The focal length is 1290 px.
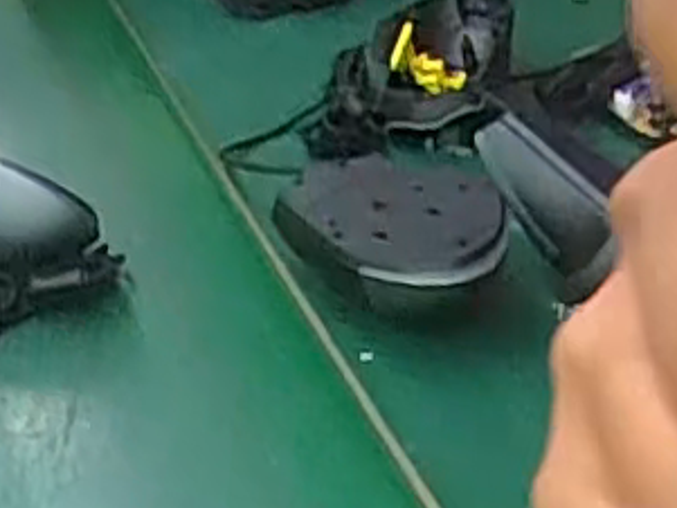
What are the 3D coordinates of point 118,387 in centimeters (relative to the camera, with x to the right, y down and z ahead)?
(-9.6, 5.8, 56.2)

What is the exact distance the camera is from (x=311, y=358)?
0.544 metres

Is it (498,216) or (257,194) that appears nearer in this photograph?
(498,216)

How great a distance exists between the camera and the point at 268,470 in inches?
19.42

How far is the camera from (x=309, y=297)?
1.825ft

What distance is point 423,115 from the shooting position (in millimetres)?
698

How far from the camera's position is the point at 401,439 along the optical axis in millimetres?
478

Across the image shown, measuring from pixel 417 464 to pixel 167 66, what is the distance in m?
0.520

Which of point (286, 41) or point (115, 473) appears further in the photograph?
point (286, 41)

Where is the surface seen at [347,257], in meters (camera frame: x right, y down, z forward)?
(0.004, 0.001, 0.520)

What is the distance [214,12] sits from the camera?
974 mm

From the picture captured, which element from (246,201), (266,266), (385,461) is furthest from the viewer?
(246,201)

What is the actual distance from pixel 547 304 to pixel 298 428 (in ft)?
0.384

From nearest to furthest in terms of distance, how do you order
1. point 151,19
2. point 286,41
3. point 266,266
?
point 266,266 → point 286,41 → point 151,19

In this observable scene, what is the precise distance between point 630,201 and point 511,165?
14.84 inches

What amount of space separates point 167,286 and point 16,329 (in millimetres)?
73

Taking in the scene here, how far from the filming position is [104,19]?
3.361ft

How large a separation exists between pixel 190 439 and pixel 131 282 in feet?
0.437

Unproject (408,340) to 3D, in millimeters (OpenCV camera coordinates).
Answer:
(28, 35, 516)

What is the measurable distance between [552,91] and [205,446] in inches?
11.89

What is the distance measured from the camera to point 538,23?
98.7 centimetres

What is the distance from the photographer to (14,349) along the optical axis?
0.589m
